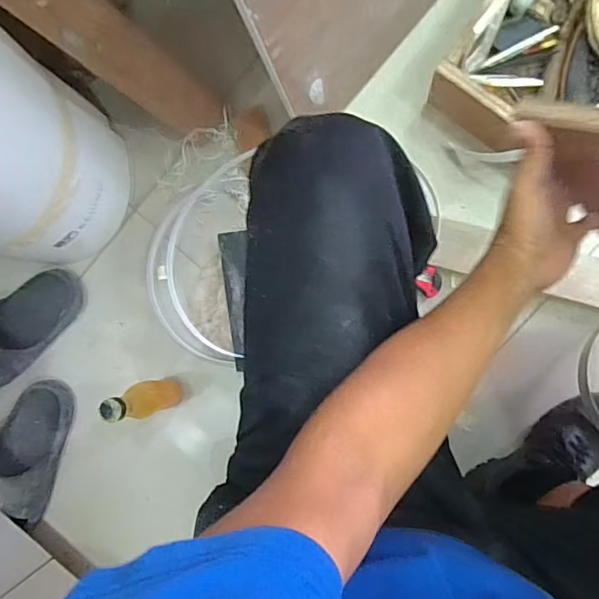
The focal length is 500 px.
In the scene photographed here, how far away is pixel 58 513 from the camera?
2.668 feet

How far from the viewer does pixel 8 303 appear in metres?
0.82

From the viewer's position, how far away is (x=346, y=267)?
0.39 m

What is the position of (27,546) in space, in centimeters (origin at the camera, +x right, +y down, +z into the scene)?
(-41.3, 37.9, 72.7)

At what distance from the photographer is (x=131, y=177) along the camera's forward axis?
868 millimetres

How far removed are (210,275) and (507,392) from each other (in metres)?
0.52

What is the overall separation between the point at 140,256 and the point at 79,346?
18.8 centimetres

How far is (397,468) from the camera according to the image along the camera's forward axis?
33.2 cm

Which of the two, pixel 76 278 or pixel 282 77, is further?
pixel 76 278

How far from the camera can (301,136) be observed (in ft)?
1.30

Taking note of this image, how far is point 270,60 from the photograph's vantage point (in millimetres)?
623

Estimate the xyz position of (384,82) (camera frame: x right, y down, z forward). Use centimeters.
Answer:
(13.3, -32.6, 83.4)

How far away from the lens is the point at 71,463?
83.4 cm

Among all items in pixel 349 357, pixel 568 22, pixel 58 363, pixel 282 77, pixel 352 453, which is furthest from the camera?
pixel 58 363

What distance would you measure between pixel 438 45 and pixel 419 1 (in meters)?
0.07

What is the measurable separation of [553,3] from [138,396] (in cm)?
80.3

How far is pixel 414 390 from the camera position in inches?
13.89

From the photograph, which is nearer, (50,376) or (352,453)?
(352,453)

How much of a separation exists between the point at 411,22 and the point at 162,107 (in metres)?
0.40

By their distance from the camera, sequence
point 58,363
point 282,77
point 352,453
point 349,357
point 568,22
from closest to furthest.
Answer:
point 352,453 → point 349,357 → point 282,77 → point 568,22 → point 58,363

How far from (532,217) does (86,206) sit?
600 mm

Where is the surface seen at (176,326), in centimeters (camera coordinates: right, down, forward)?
(-20.3, 5.2, 84.1)
